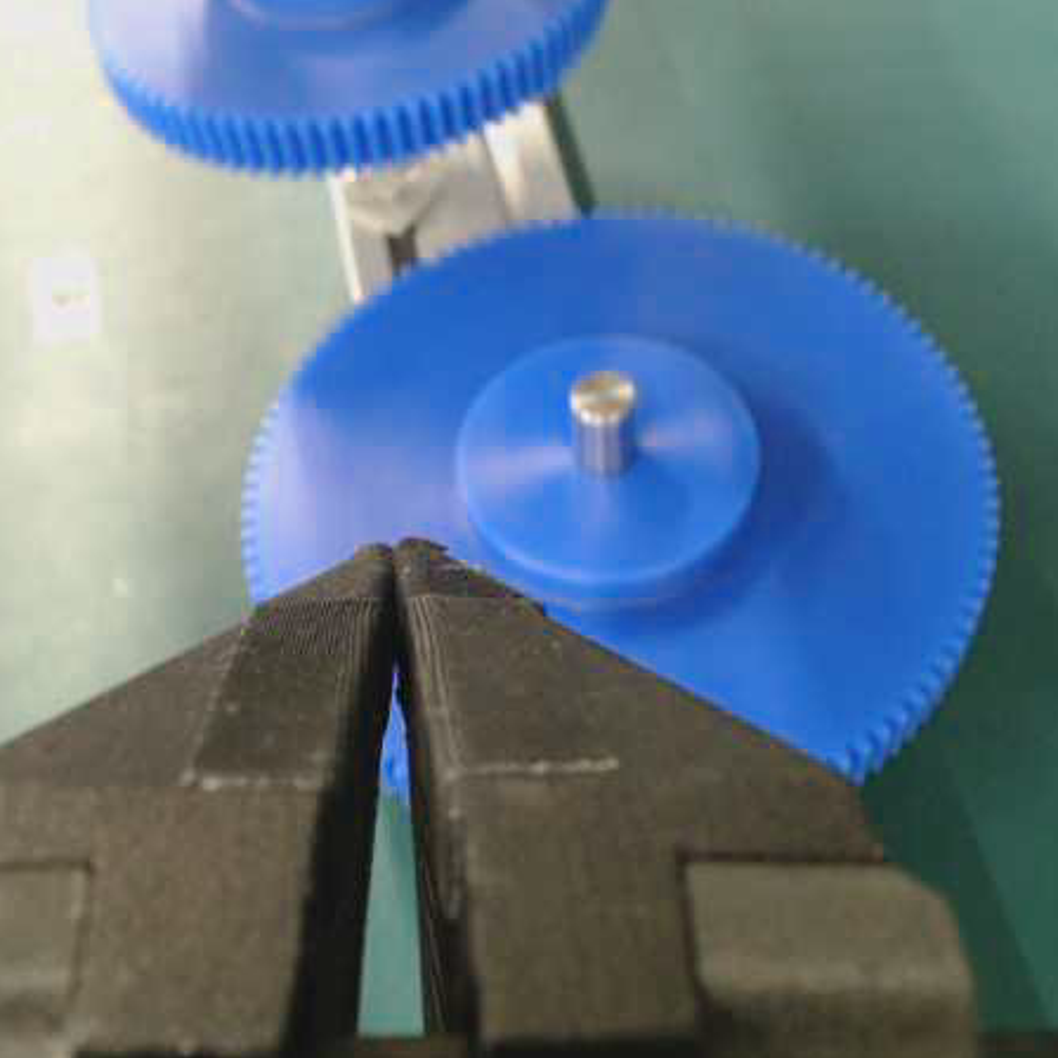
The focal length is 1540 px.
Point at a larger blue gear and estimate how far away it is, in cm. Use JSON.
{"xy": [789, 558], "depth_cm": 29.3}
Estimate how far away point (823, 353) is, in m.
0.317
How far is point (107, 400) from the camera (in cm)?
40.5
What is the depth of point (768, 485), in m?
0.302
